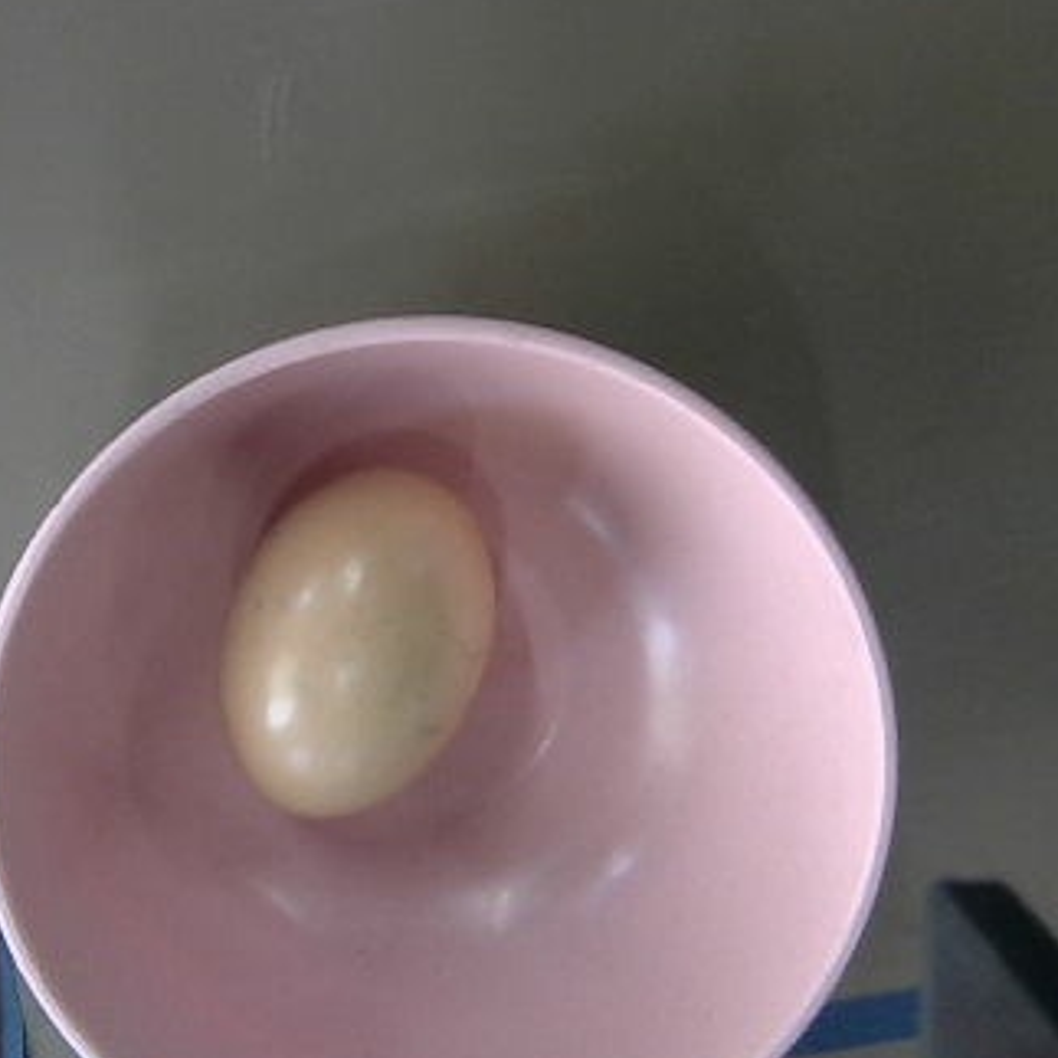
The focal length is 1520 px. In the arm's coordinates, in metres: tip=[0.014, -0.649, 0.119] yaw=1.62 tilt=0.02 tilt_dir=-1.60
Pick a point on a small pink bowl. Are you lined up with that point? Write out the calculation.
Small pink bowl: at (555, 954)
Spot straight below the gripper: (421, 682)
Gap right in the image ≈ 0.023 m
Gap up in the image ≈ -0.050 m
Image right, in the arm's axes = (cos(yaw), sin(yaw)) = (cos(1.62), sin(1.62)) = (-0.049, 0.999)
Image up, in the arm's axes = (-sin(yaw), cos(yaw)) = (-0.999, -0.049)
Move = gap right × image right + gap up × image up = 0.023 × (-0.049, 0.999) + (-0.050) × (-0.999, -0.049) = (0.049, 0.025) m
New position = tip + move = (0.014, -0.649) + (0.049, 0.025) = (0.063, -0.624) m
Distance to move = √(0.049² + 0.025²) = 0.055 m
Lined up (within 0.02 m)? 0.055 ≥ 0.02, so no
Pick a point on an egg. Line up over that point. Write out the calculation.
Egg: at (358, 650)
Spot straight below the gripper: (421, 682)
Gap right in the image ≈ -0.010 m
Gap up in the image ≈ 0.005 m
Image right, in the arm's axes = (cos(yaw), sin(yaw)) = (cos(1.62), sin(1.62)) = (-0.049, 0.999)
Image up, in the arm's axes = (-sin(yaw), cos(yaw)) = (-0.999, -0.049)
Move = gap right × image right + gap up × image up = -0.010 × (-0.049, 0.999) + 0.005 × (-0.999, -0.049) = (-0.005, -0.010) m
New position = tip + move = (0.014, -0.649) + (-0.005, -0.010) = (0.009, -0.659) m
Distance to move = √((-0.005)² + (-0.010)²) = 0.011 m
Lined up before moving (within 0.02 m)? 0.011 < 0.02, so yes
